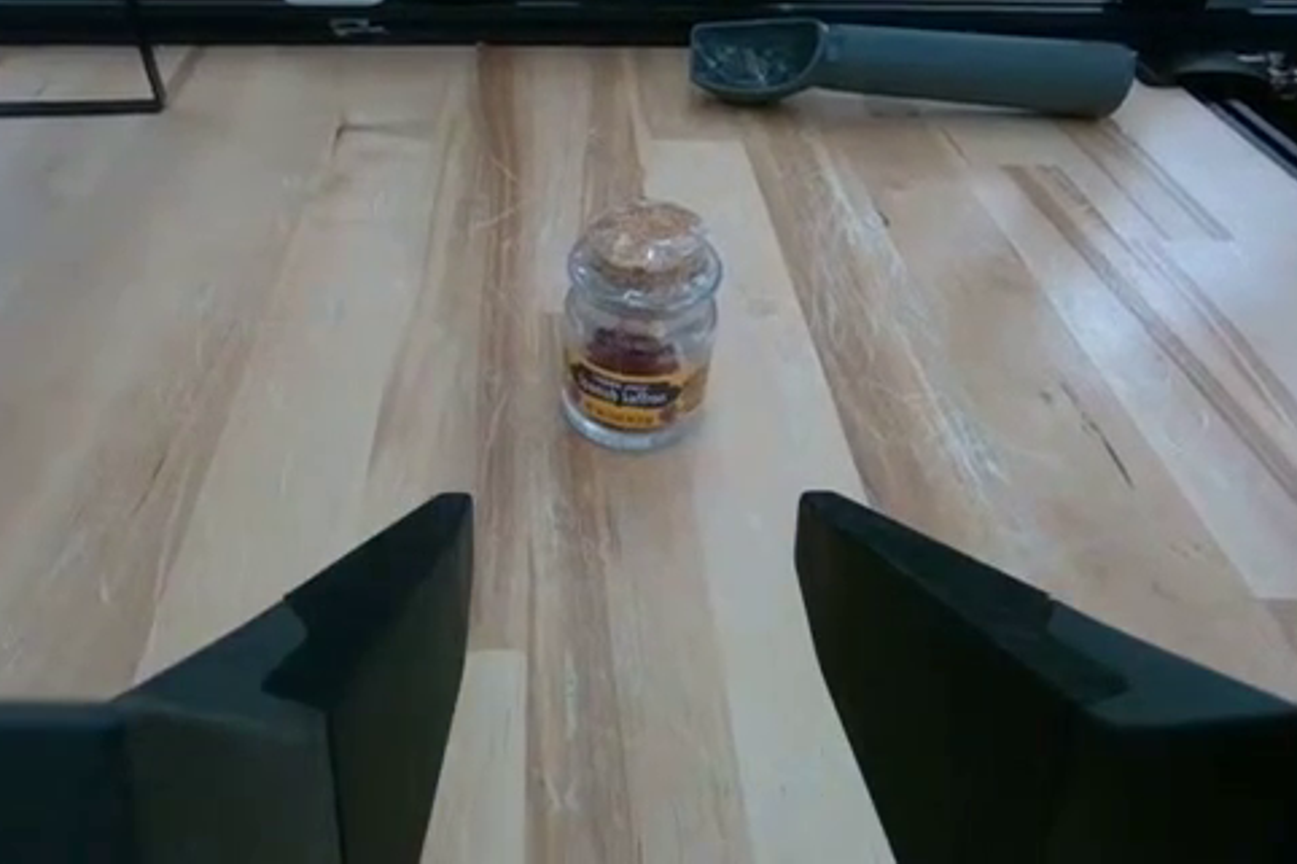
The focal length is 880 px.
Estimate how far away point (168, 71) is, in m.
0.431
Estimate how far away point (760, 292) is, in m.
0.303
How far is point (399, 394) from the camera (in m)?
0.263
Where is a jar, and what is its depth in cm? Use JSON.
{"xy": [644, 259], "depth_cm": 21.5}
